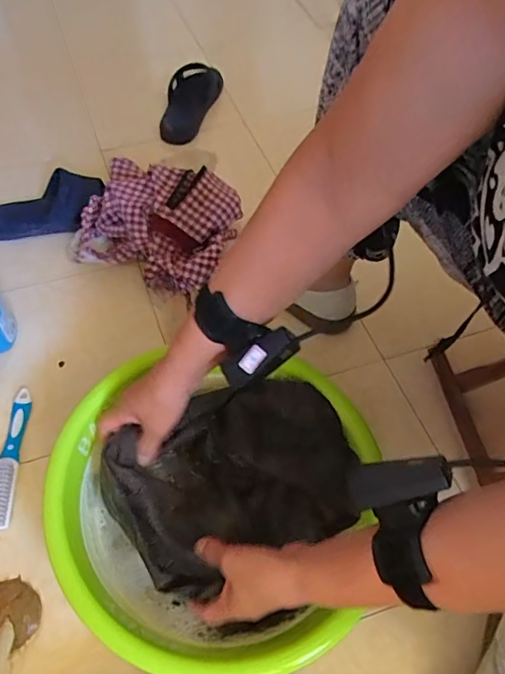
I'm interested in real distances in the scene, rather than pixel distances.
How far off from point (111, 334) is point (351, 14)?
0.478 meters

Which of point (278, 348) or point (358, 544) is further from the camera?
point (278, 348)

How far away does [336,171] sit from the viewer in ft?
1.135

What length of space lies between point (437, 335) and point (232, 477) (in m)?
0.389

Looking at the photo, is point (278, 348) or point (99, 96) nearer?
point (278, 348)

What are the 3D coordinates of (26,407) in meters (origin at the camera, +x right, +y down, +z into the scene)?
(-0.311, 0.097, 0.613)

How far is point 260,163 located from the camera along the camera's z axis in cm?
103.3

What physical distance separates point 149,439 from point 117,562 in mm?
146

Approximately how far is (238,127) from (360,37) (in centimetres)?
66.0

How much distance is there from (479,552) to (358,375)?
1.405 feet

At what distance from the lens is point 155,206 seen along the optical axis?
70.6 cm

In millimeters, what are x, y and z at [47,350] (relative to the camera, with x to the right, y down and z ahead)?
(-301, 21, 665)

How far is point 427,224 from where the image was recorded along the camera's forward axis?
48.4 cm

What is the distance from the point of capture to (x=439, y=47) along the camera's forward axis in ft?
0.891

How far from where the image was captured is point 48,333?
0.682 meters

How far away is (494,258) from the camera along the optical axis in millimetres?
324

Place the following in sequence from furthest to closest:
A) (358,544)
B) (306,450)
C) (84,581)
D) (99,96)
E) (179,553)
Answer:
(99,96)
(306,450)
(179,553)
(84,581)
(358,544)

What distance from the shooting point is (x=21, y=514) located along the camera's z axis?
21.16 inches

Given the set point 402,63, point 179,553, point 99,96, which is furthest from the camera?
point 99,96

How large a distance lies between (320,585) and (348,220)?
0.273 meters

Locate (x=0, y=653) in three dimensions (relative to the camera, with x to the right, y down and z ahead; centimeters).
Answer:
(-25.5, 32.1, 42.4)

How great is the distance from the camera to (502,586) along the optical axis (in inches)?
10.98

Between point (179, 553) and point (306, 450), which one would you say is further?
point (306, 450)
